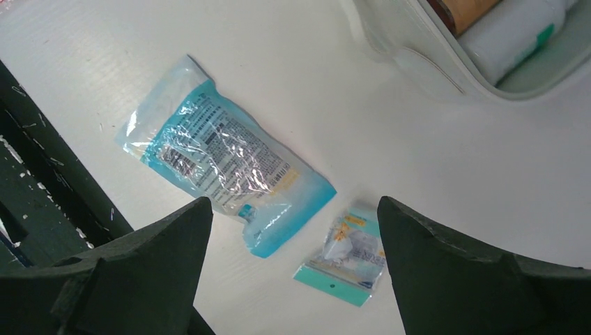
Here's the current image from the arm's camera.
To line the gripper up with the white plastic bottle at pixel column 522, row 22, it needs to move 0.156 m right.
Measured left/right from the fingertips, the packet at pixel column 189, row 132 sits 0.085 m left.
Measured from the camera, the packet at pixel column 189, row 132 is 0.242 m away.
The along-axis distance from the fingertips to the white plastic bottle at pixel column 522, row 22 works out to 0.122 m.
